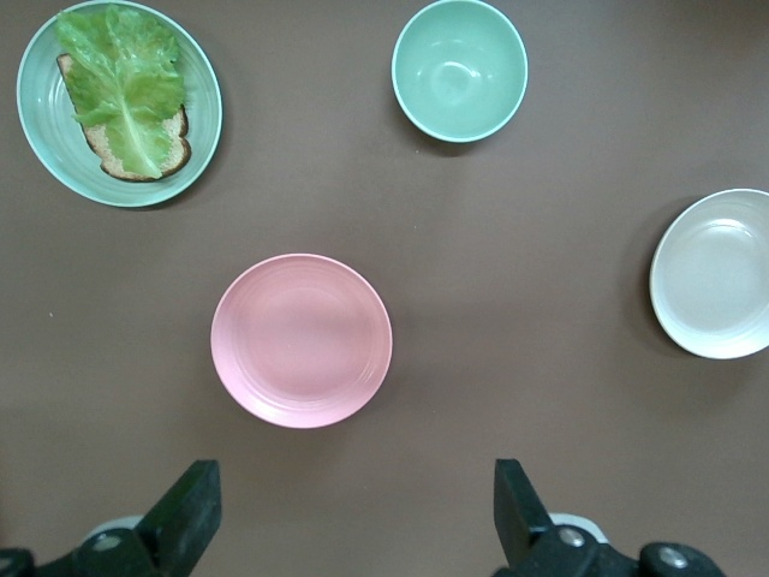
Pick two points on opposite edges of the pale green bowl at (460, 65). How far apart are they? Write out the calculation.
Actual size ≈ 13.3 cm
Edges: (392, 70), (526, 70)
Size in pixels = 526 − 392 = 134 px
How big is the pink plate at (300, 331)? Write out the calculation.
Actual size ≈ 19.6 cm
Edges: (212, 340), (391, 340)
Size in pixels = 391 − 212 = 179 px
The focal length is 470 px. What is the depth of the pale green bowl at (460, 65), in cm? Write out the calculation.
Distance from the camera = focal length × actual size / size in pixels = 470 × 13.3 / 134 = 46.6 cm
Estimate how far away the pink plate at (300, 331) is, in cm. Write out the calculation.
Distance from the camera = focal length × actual size / size in pixels = 470 × 19.6 / 179 = 51.5 cm
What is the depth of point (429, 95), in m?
0.487
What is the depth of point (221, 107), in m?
0.474
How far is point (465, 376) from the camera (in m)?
0.554
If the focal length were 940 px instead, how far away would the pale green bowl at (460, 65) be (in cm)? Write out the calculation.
Distance from the camera = focal length × actual size / size in pixels = 940 × 13.3 / 134 = 93.3 cm
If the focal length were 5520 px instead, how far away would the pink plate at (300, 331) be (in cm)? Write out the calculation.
Distance from the camera = focal length × actual size / size in pixels = 5520 × 19.6 / 179 = 604.4 cm
